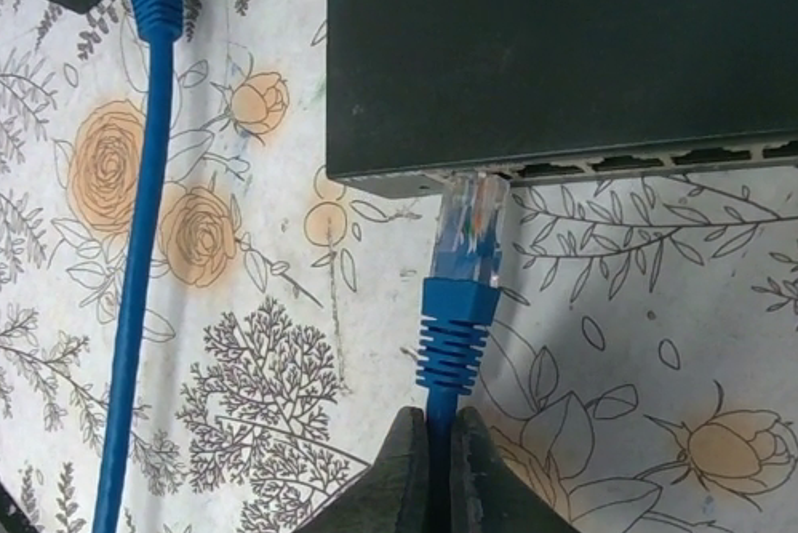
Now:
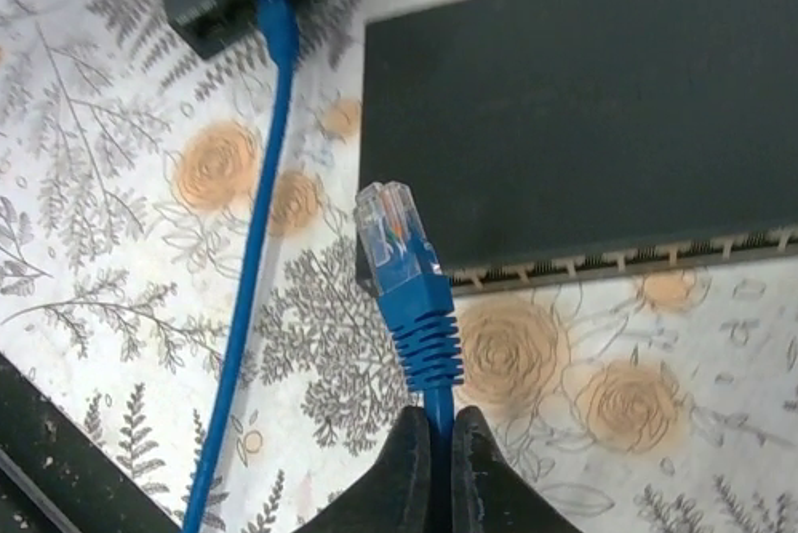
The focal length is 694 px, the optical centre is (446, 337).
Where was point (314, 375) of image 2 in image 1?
[247, 491]
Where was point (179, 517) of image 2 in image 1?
out of view
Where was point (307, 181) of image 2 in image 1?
[221, 205]
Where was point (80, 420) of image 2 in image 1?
[17, 494]
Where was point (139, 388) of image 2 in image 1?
[68, 467]
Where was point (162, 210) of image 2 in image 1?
[61, 229]
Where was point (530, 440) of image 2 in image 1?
out of view
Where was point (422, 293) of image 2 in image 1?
moved
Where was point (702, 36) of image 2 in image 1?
out of view
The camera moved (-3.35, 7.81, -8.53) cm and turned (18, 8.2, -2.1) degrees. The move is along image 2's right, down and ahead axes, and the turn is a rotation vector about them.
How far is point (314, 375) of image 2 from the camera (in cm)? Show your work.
Match in image 1: (247, 491)
Lens distortion: small
With the camera's turn undone = (247, 491) rotated by (-18, -8.2, 2.1) degrees = (86, 753)
Shift in y = 753 − 375 = 378 px
Pixels from centre = 753 − 337 = 416 px
Depth = (focal length × move down − pixels from centre × move ahead) / shift = (694 × 7.81 − 416 × (-8.53)) / 378 = (5420.14 − (-3548.48)) / 378 = 8968.62 / 378 = 23.7 cm
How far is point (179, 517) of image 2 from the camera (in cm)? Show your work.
Match in image 1: out of view, so can't triangulate
Estimated depth ≈ 23.7 cm
